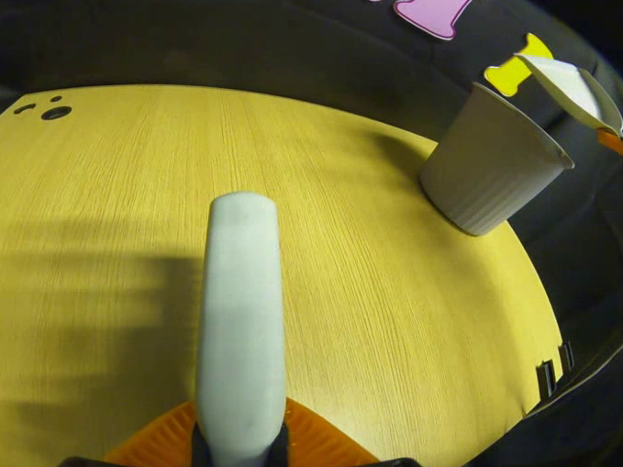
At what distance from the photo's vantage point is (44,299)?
0.519 feet

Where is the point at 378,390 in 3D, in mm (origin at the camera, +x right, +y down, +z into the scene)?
(71, 158, 232)

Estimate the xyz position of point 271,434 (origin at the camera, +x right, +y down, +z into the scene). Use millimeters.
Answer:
(-9, 79, 80)

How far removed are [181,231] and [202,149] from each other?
0.525 ft

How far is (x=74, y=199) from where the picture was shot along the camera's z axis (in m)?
0.231

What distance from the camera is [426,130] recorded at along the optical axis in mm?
710

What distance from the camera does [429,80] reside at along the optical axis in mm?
532

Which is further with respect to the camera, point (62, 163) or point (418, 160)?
point (418, 160)

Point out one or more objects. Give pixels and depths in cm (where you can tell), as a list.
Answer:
- small broom [241,317]: 10.2 cm
- dustpan [567,88]
- bin [489,175]

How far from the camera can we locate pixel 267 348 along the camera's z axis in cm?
9.8

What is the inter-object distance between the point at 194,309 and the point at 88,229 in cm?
13.8

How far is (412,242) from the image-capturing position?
1.289ft

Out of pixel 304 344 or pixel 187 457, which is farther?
pixel 304 344

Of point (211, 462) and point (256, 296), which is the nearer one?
point (211, 462)

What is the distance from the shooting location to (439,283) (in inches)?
14.36

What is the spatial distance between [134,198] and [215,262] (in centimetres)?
21.1

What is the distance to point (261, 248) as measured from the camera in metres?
0.126

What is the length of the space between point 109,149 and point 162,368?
310 millimetres
